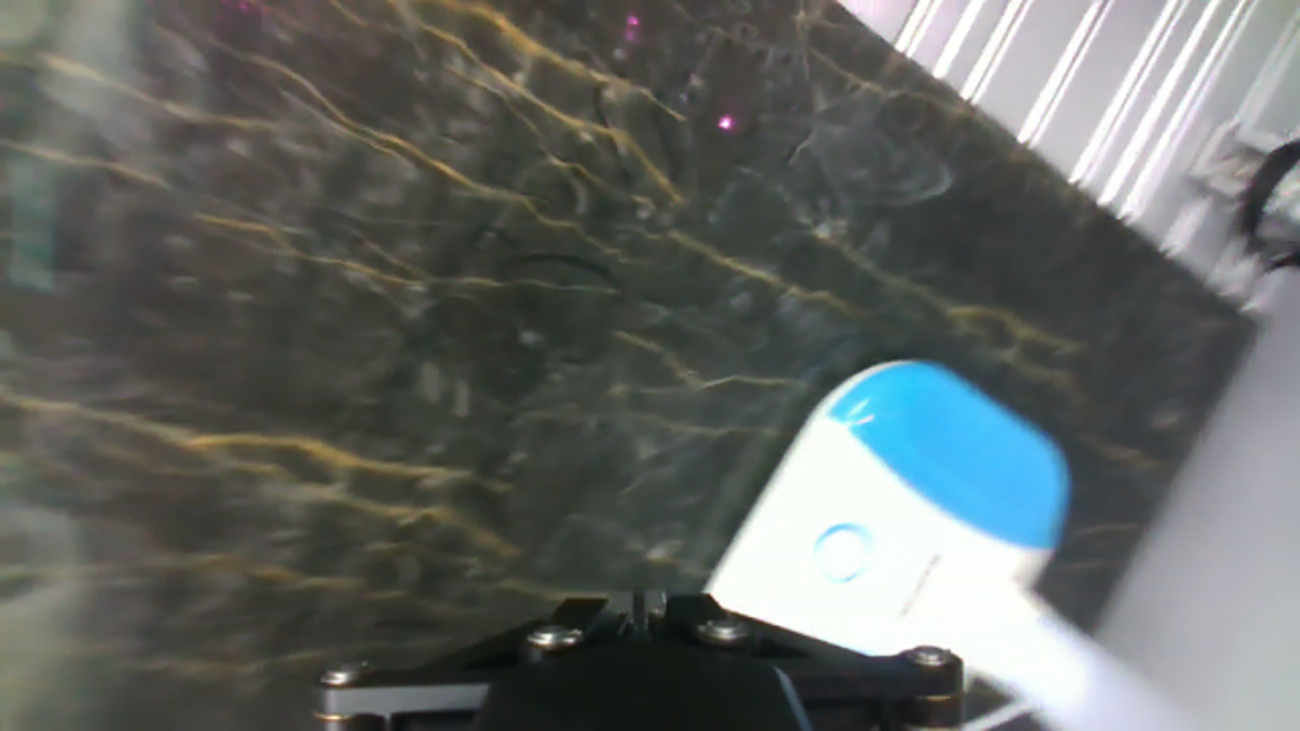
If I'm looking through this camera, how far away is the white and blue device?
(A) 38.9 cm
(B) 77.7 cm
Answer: (A) 38.9 cm
